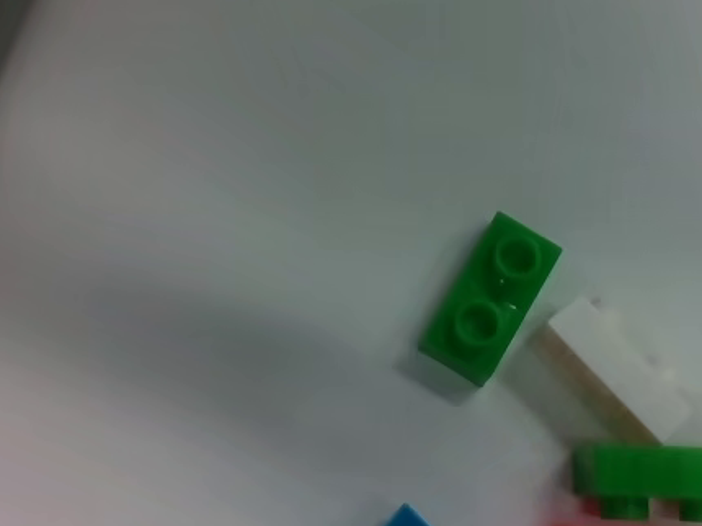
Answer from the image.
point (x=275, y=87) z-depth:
0.208 m
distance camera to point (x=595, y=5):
0.216 m
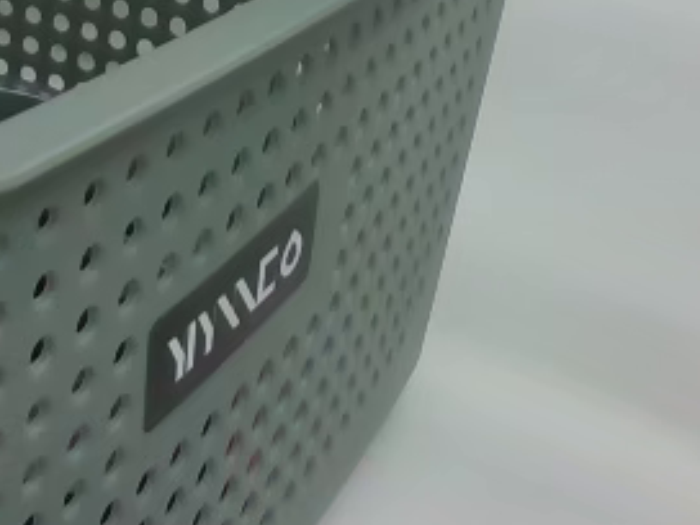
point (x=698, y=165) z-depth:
0.586 m
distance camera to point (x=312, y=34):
0.252 m
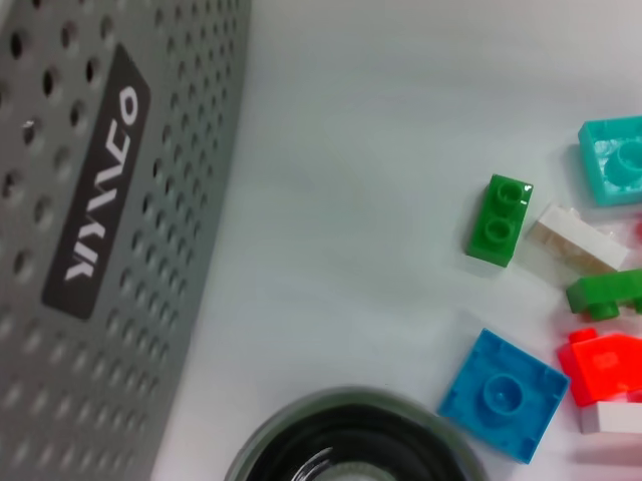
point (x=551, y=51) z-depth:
0.254 m
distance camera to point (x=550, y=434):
0.204 m
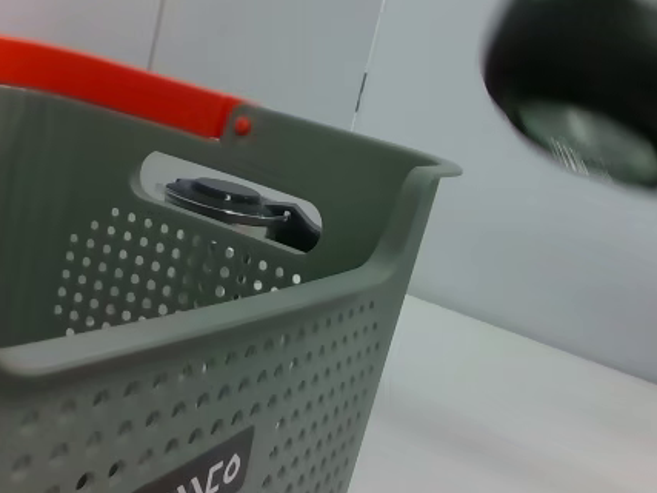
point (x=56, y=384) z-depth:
0.194 m
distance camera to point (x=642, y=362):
0.870 m
